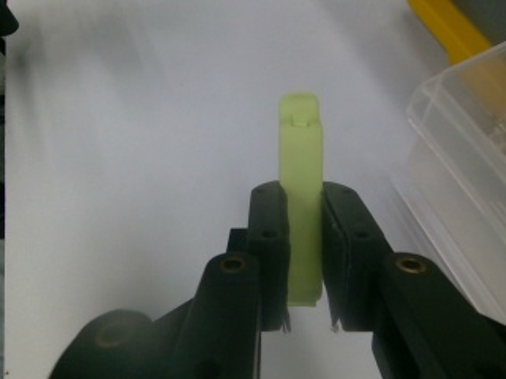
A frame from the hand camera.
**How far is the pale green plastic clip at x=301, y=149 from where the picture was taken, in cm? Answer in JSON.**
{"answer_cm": 8.7}

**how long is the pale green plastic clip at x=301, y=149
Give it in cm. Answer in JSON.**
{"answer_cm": 5.6}

